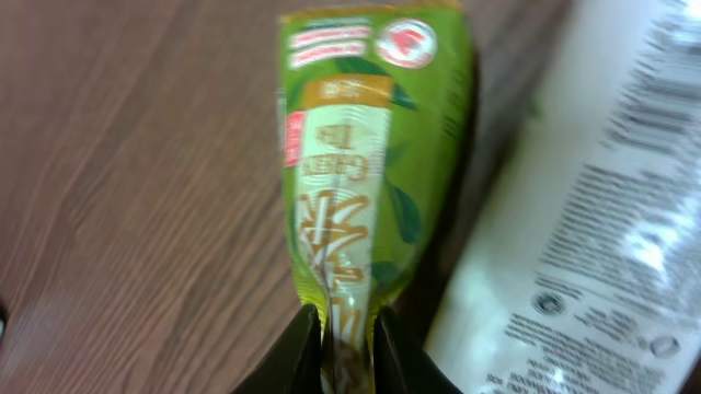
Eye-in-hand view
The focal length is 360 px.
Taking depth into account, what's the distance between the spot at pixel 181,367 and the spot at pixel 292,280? 10 cm.
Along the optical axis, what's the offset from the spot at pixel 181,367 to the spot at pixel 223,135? -3 cm.
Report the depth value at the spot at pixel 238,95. 17 cm.
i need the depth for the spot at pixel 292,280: 17 cm.
